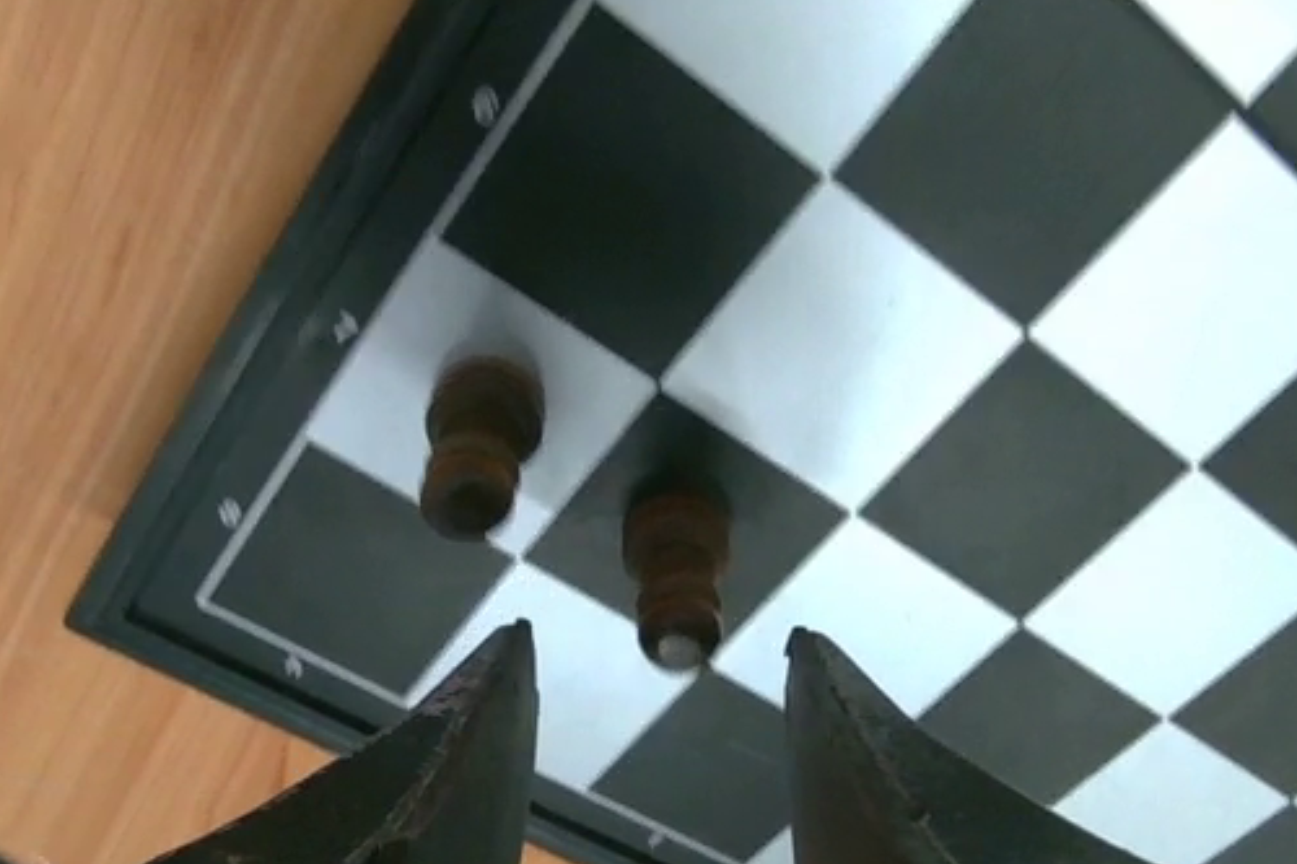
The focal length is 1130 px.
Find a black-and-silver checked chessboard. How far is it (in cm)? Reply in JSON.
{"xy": [1134, 224], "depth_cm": 14.3}
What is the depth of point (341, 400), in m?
0.154
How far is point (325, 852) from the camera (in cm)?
7.6
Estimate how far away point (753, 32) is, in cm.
13.0
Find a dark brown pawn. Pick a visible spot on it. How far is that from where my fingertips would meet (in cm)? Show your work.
Where the fingertips would meet: at (661, 646), depth ~ 14.9 cm
Dark brown pawn: at (486, 400), depth ~ 14.8 cm
Forward = object depth - fingertip depth = 14.8 - 14.9 = -0.1 cm
Right of the fingertips ~ -2.3 cm
Down from the fingertips ~ -3.2 cm
Total distance = sqrt(forward**2 + right**2 + down**2) = sqrt((-0.1)**2 + (-2.3)**2 + (-3.2)**2) = 3.9 cm
